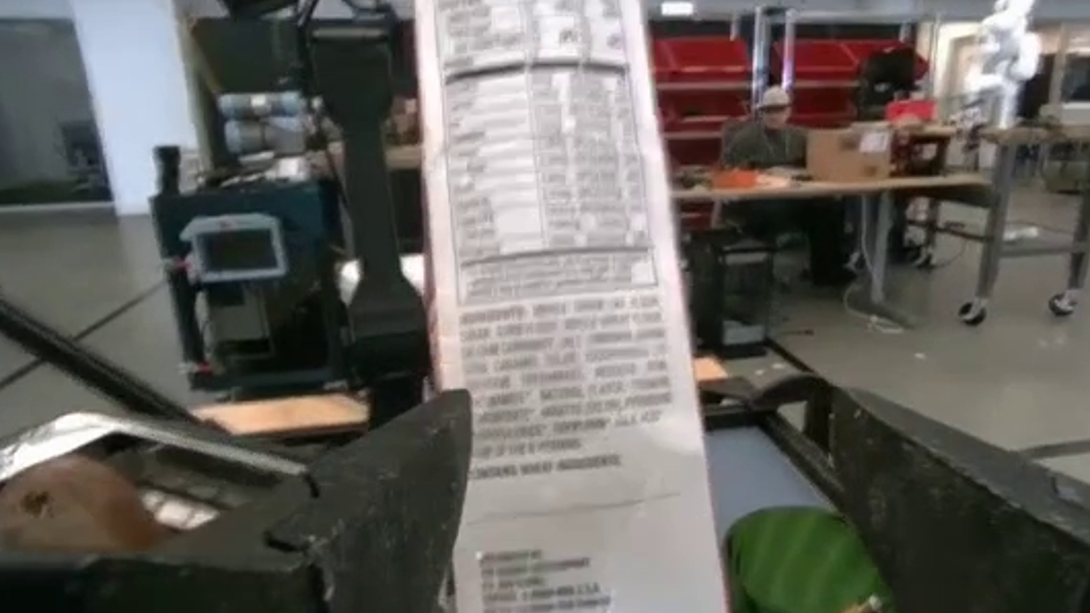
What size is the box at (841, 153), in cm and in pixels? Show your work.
True size ≈ 38.3 cm
Edges: (807, 153), (891, 153)
Apparent size = 891 - 807 = 84 px
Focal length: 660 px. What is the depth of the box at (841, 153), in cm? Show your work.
Depth = focal length · true size / apparent size = 660 · 38.3 / 84 = 300.9 cm
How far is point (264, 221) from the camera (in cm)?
229.1
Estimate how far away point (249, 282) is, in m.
2.432
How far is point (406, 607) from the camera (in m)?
0.078
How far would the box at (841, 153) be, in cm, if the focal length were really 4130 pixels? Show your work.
Depth = focal length · true size / apparent size = 4130 · 38.3 / 84 = 1883.1 cm
